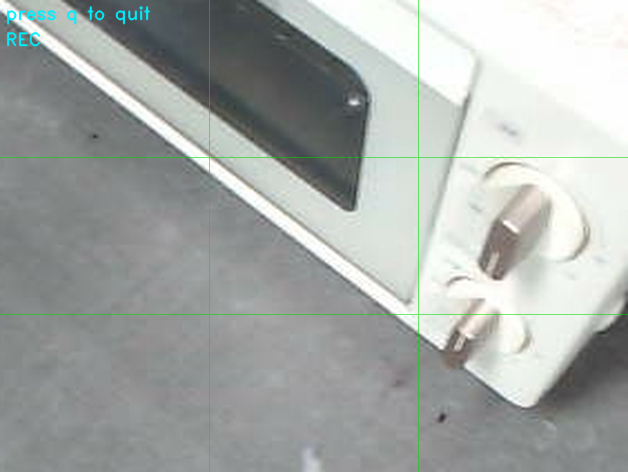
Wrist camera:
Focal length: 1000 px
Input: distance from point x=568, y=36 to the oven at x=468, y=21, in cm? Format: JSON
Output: {"result_cm": 2.7}
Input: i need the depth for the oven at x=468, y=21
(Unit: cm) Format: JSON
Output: {"result_cm": 27.9}
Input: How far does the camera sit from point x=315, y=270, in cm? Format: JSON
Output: {"result_cm": 46.6}
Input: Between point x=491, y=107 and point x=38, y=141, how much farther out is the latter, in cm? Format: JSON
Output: {"result_cm": 20.2}
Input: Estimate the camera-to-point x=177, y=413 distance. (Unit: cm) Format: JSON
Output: {"result_cm": 42.8}
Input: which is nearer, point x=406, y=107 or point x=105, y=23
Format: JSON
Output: {"result": "point x=406, y=107"}
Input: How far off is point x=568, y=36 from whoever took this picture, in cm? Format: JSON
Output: {"result_cm": 27.5}
